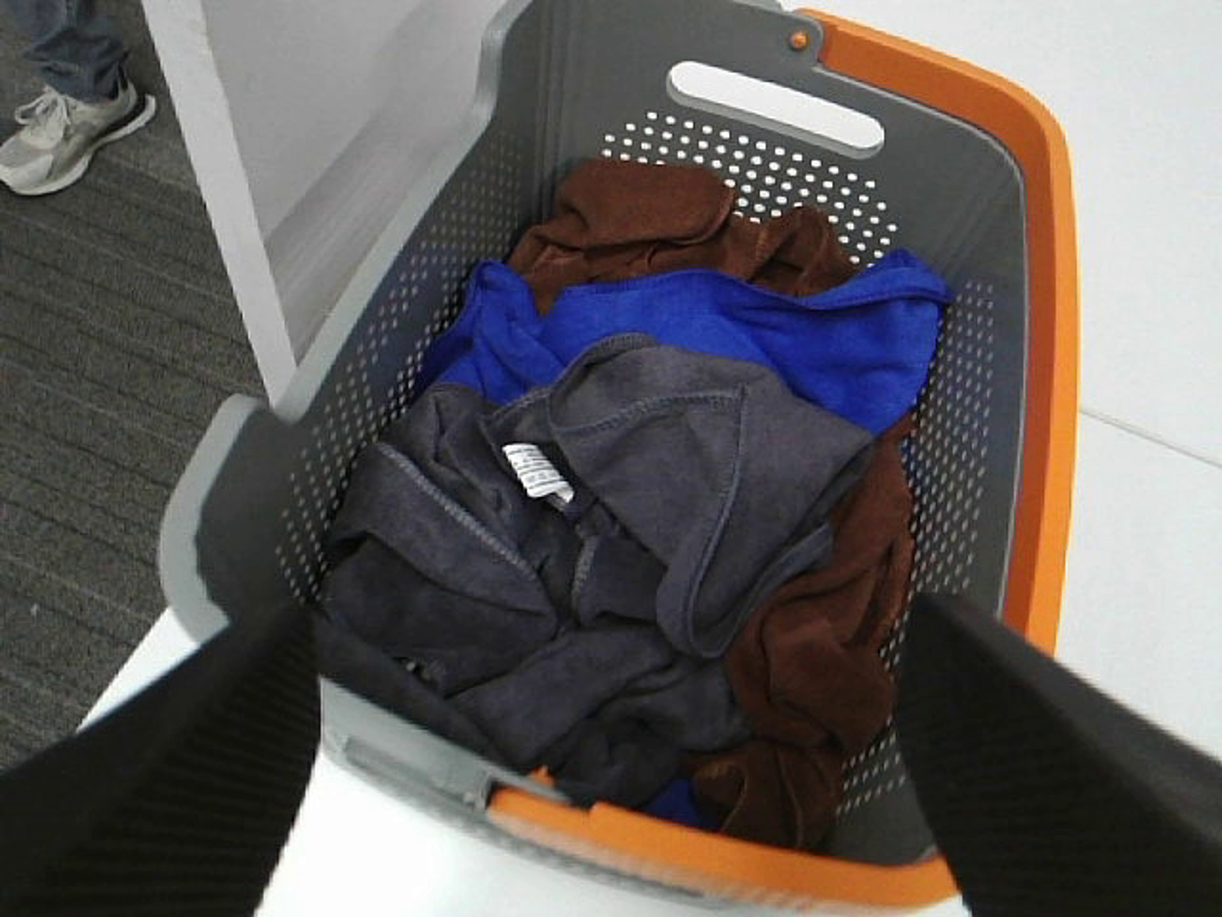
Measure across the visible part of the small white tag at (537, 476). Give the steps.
True size ≈ 3.7 cm
Edges: (509, 444), (563, 506)
Apparent size = √((563 − 509)² + (506 − 444)²) = 82 px
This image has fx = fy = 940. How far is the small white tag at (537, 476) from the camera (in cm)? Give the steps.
Depth = focal length × true size ÷ apparent size = 940 × 3.7 ÷ 82 = 42.4 cm
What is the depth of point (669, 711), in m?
0.376
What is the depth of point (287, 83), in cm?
41.3
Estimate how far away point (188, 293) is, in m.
1.460
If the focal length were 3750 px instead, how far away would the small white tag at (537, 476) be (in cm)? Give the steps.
Depth = focal length × true size ÷ apparent size = 3750 × 3.7 ÷ 82 = 169.2 cm
